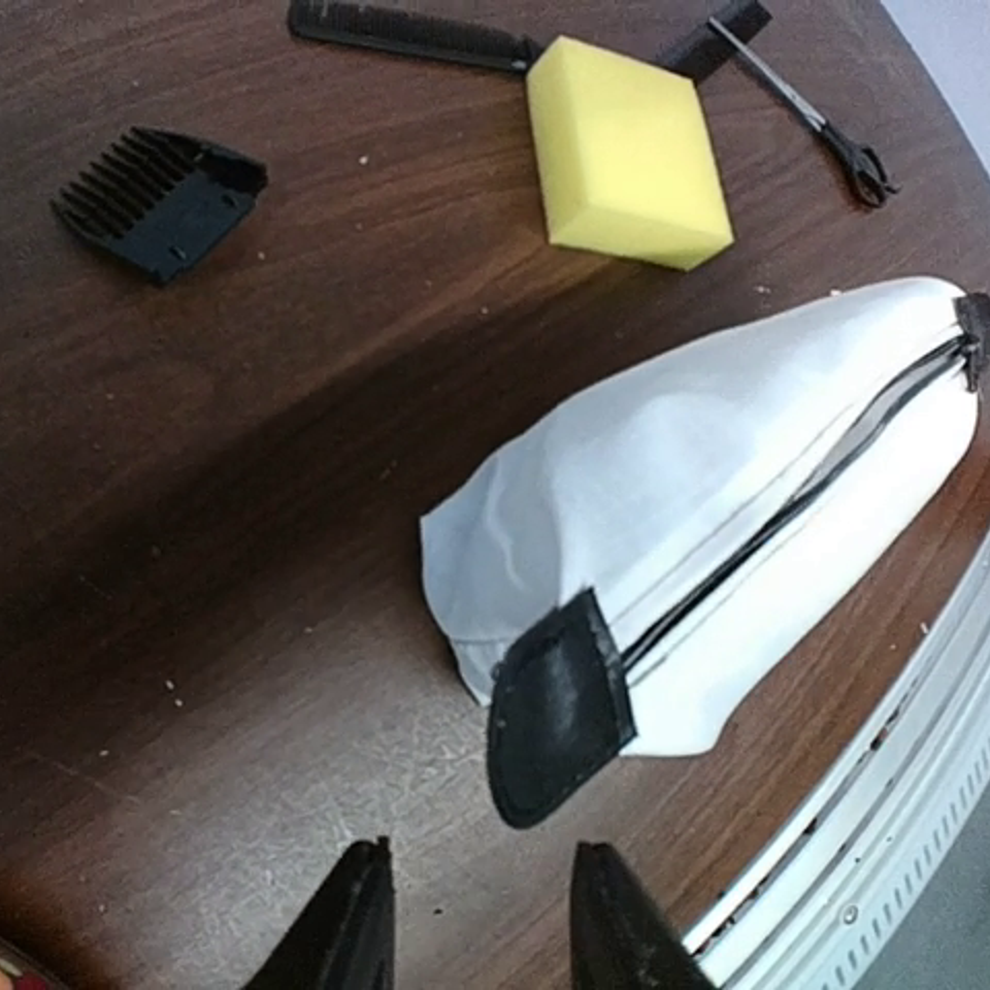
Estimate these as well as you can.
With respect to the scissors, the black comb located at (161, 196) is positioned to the left in the frame.
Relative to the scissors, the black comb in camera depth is closer.
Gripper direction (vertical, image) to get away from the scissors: down.
